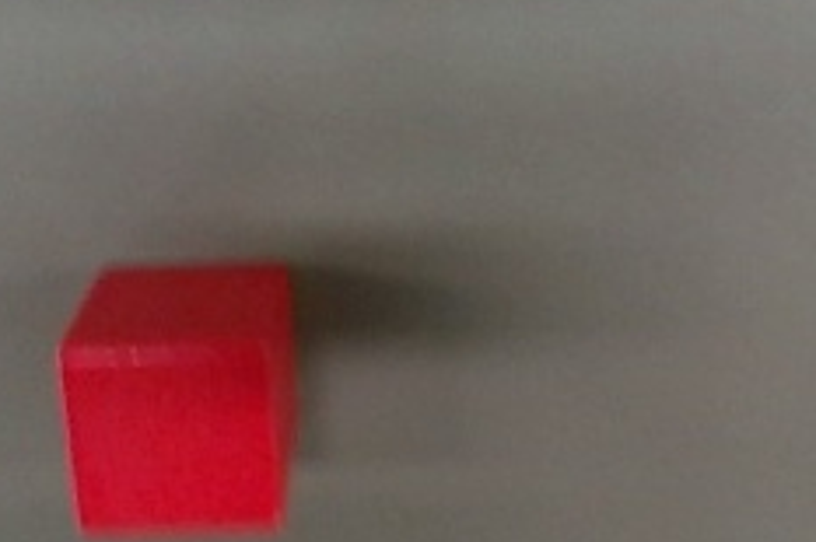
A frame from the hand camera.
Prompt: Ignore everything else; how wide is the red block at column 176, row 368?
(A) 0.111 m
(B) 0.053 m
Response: B

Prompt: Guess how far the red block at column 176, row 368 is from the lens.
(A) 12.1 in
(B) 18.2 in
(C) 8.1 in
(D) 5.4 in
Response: A

